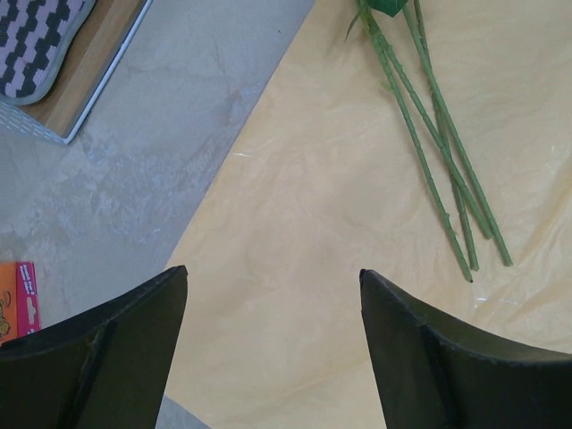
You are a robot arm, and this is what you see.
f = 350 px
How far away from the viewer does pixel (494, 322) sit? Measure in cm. 30.4cm
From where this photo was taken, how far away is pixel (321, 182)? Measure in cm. 31.4cm
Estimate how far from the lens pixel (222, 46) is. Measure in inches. 12.6in
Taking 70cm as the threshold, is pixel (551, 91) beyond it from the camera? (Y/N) N
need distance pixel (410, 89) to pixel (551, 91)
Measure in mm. 117mm
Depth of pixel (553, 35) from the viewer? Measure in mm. 288mm
